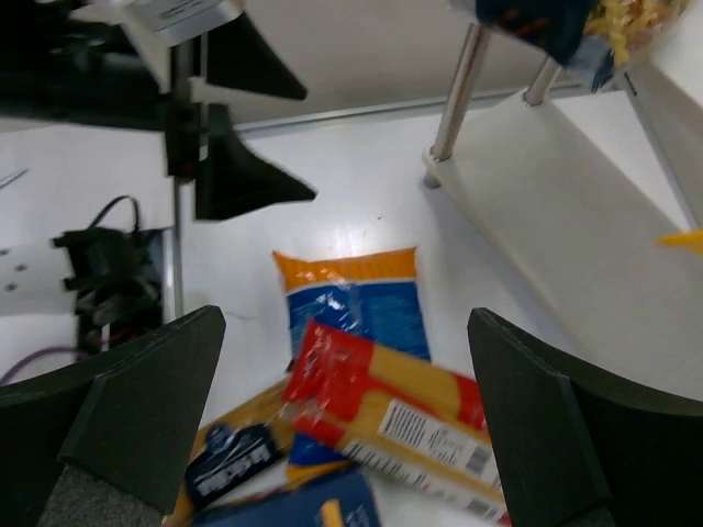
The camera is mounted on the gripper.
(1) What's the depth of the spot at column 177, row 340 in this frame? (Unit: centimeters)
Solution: 11.3 cm
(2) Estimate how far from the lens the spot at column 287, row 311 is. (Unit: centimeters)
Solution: 55.0 cm
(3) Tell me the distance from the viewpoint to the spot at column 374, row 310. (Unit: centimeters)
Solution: 48.8 cm
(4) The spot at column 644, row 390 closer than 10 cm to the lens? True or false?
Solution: True
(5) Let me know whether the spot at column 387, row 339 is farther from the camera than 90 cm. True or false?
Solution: False
